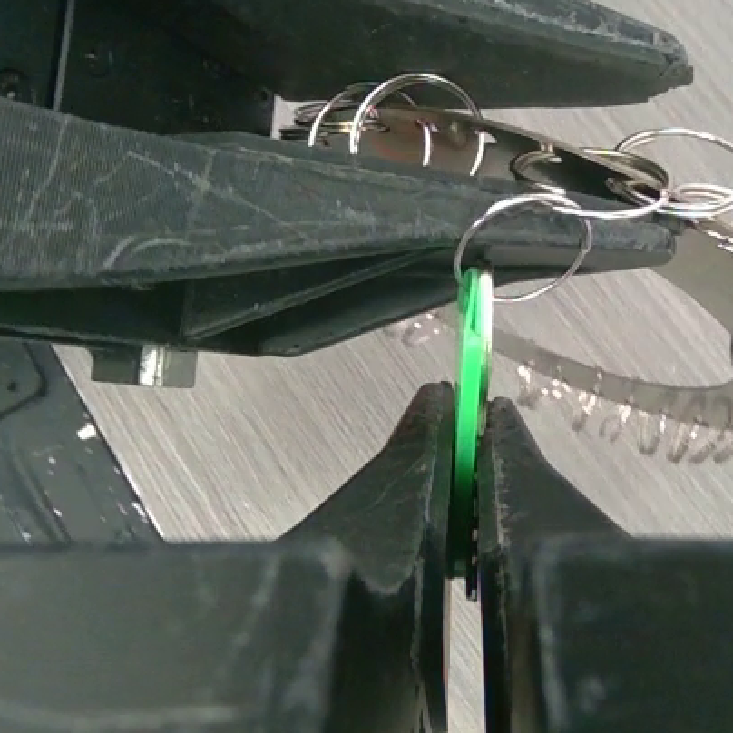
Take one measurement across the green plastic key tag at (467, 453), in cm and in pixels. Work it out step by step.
Real size ≈ 4.4 cm
Endpoints: (462, 575), (477, 269)
Size in pixels = sqrt((477 - 462)^2 + (575 - 269)^2) = 306 px
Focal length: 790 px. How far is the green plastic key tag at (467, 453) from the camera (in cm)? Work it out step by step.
Depth = focal length * real size / size in pixels = 790 * 4.4 / 306 = 11.4 cm
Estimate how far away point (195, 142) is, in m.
0.089
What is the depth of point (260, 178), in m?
0.091
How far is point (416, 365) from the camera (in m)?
0.478
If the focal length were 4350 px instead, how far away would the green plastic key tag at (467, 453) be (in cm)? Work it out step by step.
Depth = focal length * real size / size in pixels = 4350 * 4.4 / 306 = 62.5 cm
